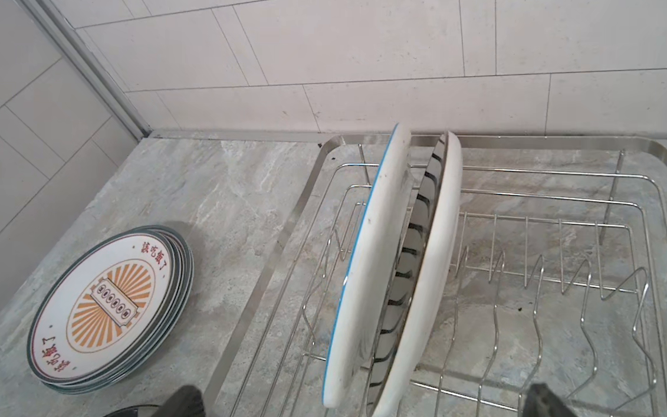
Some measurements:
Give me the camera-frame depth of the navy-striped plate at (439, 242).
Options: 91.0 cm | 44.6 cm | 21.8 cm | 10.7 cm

21.8 cm

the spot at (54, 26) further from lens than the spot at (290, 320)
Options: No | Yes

Yes

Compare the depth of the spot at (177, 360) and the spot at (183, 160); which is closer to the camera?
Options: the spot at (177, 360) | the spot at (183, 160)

the spot at (177, 360)

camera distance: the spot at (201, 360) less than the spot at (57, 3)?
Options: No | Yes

Yes

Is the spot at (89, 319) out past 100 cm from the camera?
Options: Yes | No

No

